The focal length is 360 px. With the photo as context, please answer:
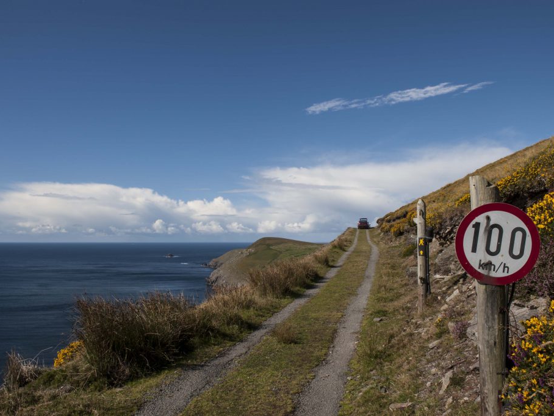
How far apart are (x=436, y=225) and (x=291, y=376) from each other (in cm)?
1315

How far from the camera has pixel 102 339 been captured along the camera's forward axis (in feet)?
23.6

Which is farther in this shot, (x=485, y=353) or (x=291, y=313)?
(x=291, y=313)

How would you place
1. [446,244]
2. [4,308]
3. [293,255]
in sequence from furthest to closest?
[4,308], [293,255], [446,244]

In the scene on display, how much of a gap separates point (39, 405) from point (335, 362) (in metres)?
5.43

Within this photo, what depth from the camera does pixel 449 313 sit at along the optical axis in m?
7.71

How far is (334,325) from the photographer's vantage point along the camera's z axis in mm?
10553

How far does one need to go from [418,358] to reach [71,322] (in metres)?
7.48

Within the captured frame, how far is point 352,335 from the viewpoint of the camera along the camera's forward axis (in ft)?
31.2

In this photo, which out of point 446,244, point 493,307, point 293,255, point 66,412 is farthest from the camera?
point 293,255

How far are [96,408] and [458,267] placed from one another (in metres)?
10.5

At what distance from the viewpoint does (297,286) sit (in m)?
17.0

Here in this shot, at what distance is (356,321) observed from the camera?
429 inches

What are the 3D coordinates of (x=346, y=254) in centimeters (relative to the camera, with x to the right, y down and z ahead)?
(604, 405, 3110)

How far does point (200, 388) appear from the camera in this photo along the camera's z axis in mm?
6632

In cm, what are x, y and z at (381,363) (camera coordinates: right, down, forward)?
(206, 306, 701)

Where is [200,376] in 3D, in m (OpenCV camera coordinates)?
(-1.52, 3.36, 7.16)

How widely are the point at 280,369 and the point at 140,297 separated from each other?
4241 millimetres

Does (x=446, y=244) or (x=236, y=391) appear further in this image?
(x=446, y=244)

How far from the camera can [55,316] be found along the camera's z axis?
1559 inches

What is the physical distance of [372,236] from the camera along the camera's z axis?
165 ft

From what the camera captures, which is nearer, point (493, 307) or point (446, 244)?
point (493, 307)

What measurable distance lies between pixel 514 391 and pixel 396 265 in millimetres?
16758
